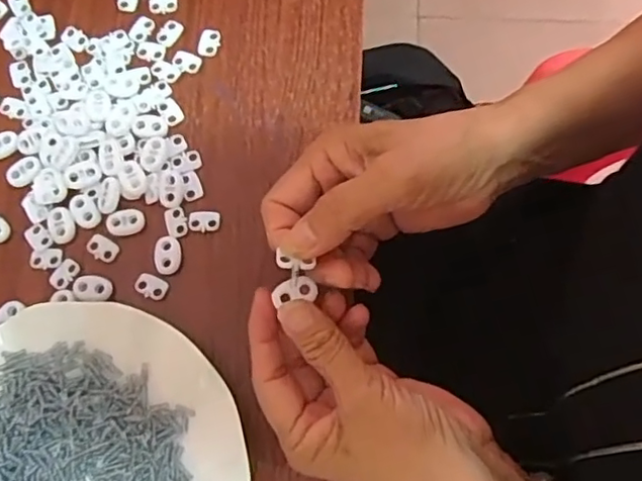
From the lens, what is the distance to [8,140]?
37.6 cm

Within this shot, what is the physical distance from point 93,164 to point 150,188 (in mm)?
40

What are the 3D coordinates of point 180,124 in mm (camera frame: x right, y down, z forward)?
(-89, -73, 383)

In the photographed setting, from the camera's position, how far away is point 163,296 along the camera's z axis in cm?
35.5

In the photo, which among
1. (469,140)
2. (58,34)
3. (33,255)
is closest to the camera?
(469,140)

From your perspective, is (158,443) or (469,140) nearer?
(469,140)

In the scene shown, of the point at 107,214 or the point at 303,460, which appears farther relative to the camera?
the point at 107,214

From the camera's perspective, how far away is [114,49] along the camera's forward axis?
39.3 cm

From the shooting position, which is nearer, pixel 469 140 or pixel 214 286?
pixel 469 140

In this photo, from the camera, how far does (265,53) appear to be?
0.398 metres

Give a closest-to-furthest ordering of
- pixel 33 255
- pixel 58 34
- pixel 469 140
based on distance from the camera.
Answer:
pixel 469 140, pixel 33 255, pixel 58 34

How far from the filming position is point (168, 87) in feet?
1.276

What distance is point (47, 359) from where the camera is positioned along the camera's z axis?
332mm

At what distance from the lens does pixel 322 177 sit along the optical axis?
299 mm

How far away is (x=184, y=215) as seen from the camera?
1.204 ft

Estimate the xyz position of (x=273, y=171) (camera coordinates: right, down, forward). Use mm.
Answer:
(-29, -43, 376)

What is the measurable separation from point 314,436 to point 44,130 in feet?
0.817

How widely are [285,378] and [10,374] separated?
0.157 meters

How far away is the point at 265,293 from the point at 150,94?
0.549 ft

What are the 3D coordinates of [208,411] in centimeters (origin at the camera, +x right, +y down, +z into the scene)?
(-6.0, 9.2, 32.4)

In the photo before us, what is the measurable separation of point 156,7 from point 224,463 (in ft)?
0.962

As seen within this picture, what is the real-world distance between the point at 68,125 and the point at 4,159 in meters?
0.048

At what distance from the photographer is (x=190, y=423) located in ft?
1.070
